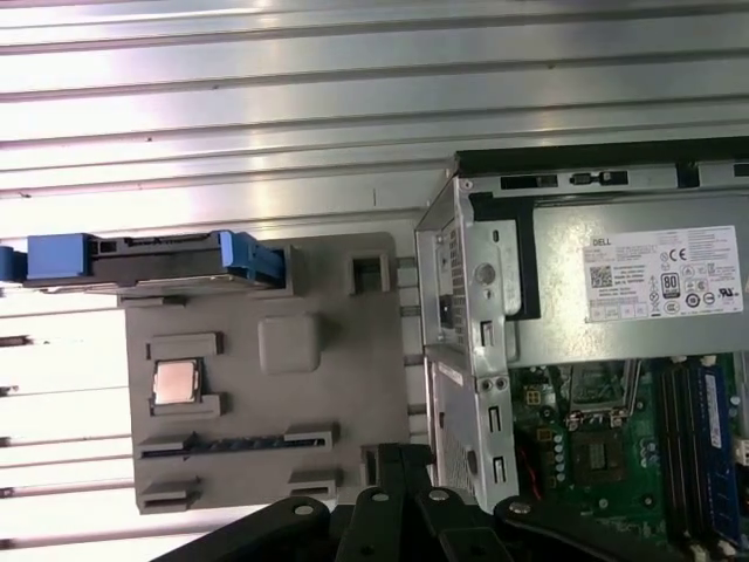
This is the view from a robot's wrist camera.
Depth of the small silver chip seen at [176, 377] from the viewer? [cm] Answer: About 35.6 cm.
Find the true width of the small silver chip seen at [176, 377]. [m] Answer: Approximately 0.035 m.
